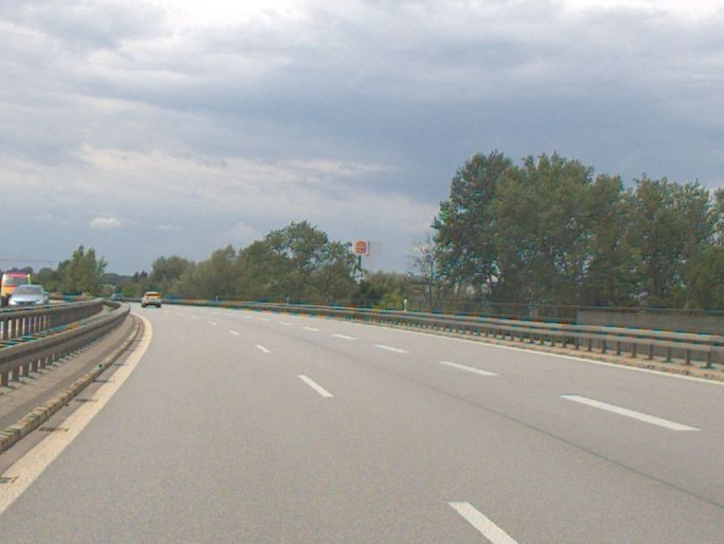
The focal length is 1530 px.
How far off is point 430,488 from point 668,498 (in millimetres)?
1800

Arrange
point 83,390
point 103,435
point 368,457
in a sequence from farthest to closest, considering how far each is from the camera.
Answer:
point 83,390 → point 103,435 → point 368,457

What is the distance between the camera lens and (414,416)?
1873 centimetres

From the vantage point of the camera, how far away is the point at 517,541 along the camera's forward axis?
944cm

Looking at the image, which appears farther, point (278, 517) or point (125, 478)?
point (125, 478)

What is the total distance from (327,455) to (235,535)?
16.1 feet

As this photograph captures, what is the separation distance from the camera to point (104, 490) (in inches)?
457

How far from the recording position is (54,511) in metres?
10.4

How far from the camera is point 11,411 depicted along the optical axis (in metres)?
17.2

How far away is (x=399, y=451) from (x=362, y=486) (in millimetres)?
2588

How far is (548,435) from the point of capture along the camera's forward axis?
54.1 ft

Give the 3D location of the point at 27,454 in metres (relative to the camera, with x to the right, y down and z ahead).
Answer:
(-3.11, 1.62, 14.07)

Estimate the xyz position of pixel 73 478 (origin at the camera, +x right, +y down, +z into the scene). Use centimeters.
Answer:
(-235, 160, 1232)

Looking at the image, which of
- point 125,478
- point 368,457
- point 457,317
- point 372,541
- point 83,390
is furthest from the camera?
point 457,317

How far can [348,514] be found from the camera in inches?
411

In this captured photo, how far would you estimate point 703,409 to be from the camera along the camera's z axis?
20.3 m

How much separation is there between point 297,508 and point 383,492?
3.41 ft

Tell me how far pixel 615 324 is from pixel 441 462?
24.7 meters

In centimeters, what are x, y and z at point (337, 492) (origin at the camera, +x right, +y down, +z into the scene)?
(-19, 159, 1160)

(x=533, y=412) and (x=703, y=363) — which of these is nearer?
(x=533, y=412)

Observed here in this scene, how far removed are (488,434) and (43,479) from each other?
582 centimetres

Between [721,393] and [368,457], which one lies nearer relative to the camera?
[368,457]

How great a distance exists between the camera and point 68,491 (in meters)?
11.5
